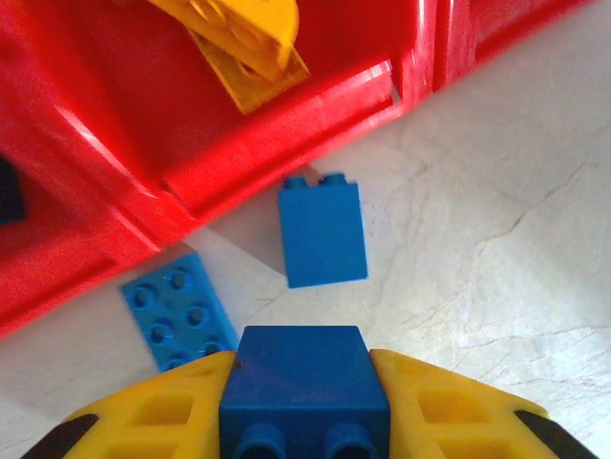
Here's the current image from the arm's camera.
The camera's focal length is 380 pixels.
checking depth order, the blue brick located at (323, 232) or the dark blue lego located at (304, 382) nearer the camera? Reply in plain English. The dark blue lego is nearer.
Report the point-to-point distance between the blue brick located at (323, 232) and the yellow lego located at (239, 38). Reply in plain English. It comes to 77 millimeters.
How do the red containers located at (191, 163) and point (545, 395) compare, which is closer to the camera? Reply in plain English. The closer one is the red containers located at (191, 163).
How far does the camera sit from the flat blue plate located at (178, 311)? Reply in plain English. I'd estimate 152 millimeters.
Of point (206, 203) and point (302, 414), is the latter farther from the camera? Nope.
